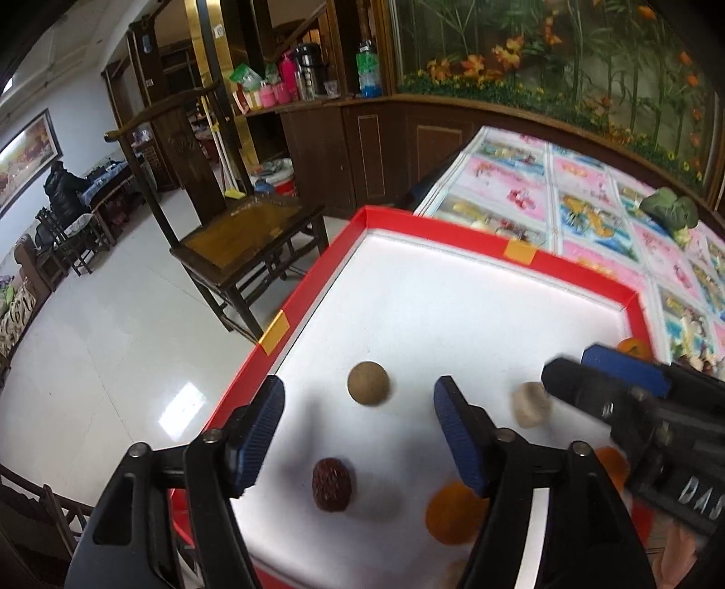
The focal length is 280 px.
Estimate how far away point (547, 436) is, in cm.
12.2
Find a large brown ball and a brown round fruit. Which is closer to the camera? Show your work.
Large brown ball: pixel (368, 383), depth ≈ 13.6 cm
Brown round fruit: pixel (331, 477), depth ≈ 11.0 cm
Comparison: 11.0 < 13.6
Closer: brown round fruit
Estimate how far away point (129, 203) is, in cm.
249.3
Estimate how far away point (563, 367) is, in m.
0.091
